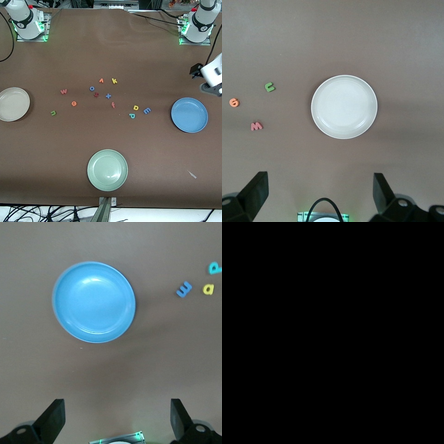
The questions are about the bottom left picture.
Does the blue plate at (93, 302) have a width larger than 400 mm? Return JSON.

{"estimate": false}

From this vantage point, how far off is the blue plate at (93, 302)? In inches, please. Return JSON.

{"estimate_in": 18}

